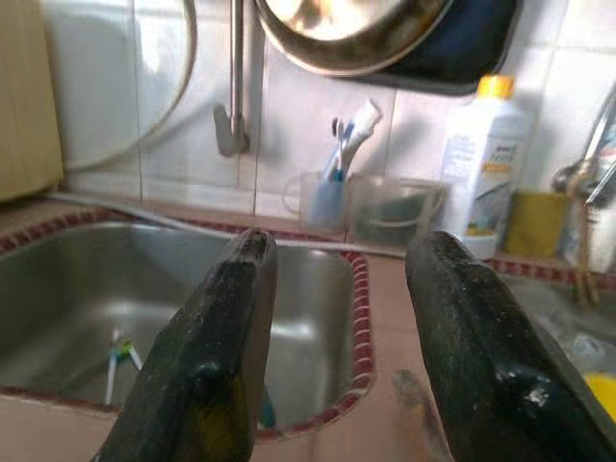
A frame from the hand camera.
Query: depth from camera for the surface at 406,48
I need it in millimeters. Just the number.
Result: 459
Query: depth from camera for the surface at 188,156
I need it in millimeters. Just the number.
Result: 597
Query: depth from camera for the surface at 362,367
I need it in millimeters. Just the number.
Result: 295
Query: depth from camera for the surface at 99,183
I need it in millimeters. Just the number.
Result: 625
